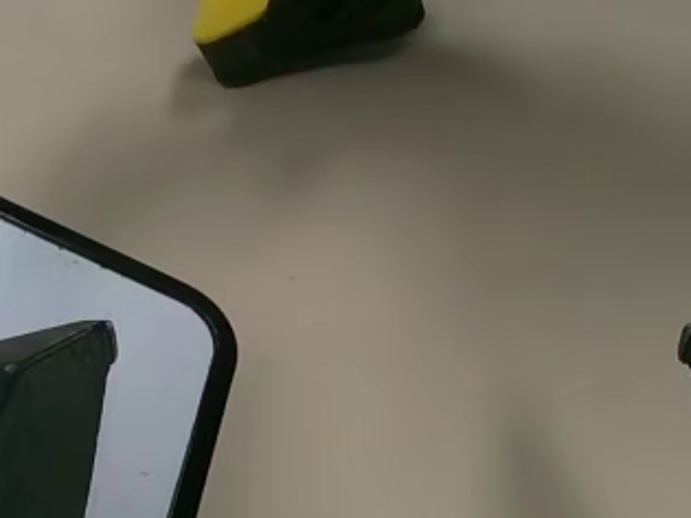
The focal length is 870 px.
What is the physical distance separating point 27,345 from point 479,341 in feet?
0.353

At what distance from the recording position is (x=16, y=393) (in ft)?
0.238

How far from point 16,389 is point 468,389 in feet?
0.355

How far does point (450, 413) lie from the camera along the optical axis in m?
0.163

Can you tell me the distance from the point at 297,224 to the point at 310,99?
0.055 meters

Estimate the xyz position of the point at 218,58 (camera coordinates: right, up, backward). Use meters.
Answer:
(-0.037, 0.058, -0.251)

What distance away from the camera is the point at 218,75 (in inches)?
10.02

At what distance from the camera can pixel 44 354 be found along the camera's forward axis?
0.081 m

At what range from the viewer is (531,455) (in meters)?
0.154

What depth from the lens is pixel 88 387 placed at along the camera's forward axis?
9.4 cm

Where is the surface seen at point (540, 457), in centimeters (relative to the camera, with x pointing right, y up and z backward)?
(3.5, -3.6, -15.4)

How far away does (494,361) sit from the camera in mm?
171

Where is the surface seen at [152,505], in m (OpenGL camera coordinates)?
(-0.030, -0.039, -0.134)

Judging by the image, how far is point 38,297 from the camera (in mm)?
149

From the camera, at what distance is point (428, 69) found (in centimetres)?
24.9
